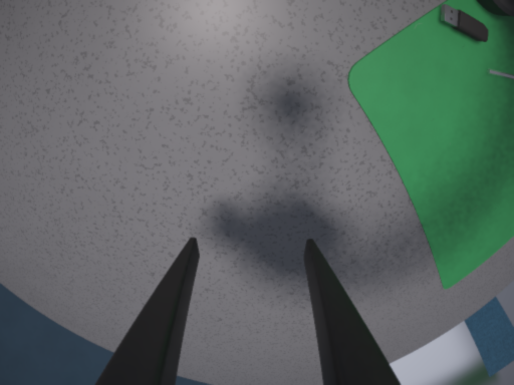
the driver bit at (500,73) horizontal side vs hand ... right
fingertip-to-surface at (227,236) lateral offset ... 2.1 centimeters to the left
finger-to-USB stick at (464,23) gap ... 19.2 centimeters
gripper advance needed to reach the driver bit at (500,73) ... 5.6 centimeters
